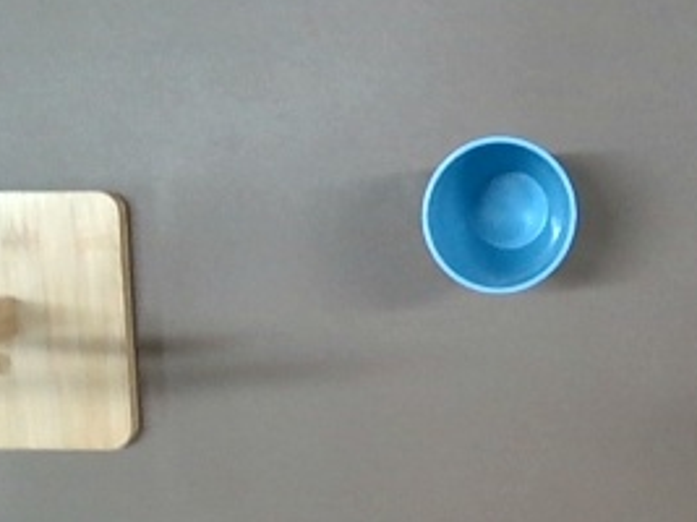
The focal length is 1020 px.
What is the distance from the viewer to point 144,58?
2.110 ft

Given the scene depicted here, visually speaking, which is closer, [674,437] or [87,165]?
[674,437]

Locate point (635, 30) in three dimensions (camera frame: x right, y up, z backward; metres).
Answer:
(0.169, 0.137, -0.585)

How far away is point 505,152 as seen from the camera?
1.809ft

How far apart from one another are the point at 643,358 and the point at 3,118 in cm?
41.6

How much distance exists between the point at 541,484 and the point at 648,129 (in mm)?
229

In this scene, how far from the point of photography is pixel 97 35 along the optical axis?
0.647 m

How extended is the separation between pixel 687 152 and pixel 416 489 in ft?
0.879

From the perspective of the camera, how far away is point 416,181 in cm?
61.9

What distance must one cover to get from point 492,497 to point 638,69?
278 millimetres

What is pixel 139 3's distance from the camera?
0.641 metres

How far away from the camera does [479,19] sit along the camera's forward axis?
23.72 inches

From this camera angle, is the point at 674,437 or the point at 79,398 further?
the point at 79,398

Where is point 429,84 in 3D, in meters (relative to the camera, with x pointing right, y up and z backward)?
(0.050, 0.105, -0.612)

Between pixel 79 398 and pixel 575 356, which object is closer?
pixel 575 356

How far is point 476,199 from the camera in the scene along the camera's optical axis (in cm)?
59.8

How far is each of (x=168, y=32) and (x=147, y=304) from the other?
16.5 cm

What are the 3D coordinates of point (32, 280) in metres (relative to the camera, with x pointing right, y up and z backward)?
(-0.188, -0.013, -0.660)

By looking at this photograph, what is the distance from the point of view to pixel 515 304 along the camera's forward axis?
613 millimetres

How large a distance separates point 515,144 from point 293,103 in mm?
154

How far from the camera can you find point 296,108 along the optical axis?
628 millimetres
